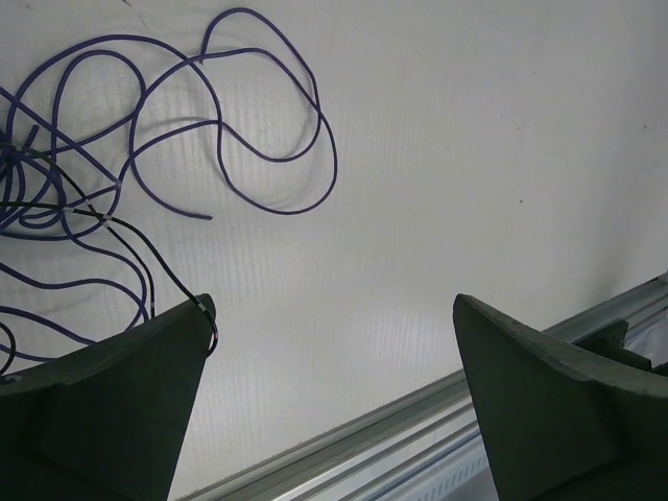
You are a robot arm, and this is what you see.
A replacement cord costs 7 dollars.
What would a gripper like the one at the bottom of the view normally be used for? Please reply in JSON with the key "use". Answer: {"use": "grasping and holding objects"}
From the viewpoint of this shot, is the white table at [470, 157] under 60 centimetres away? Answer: yes
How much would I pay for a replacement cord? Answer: A replacement cord costs 7 dollars.
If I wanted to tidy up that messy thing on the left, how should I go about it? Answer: Loosen the loops gently, don't yank
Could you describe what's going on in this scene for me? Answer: A pale, flat surface has a tangle of thin blue-purple and black cords spread over its left side, while the rest is mostly bare. Two dark gripper fingers reach in from the bottom corners. Metallic strips run diagonally across the lower right.
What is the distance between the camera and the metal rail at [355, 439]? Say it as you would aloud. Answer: thirty-four centimetres
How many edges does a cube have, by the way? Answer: Twelve edges
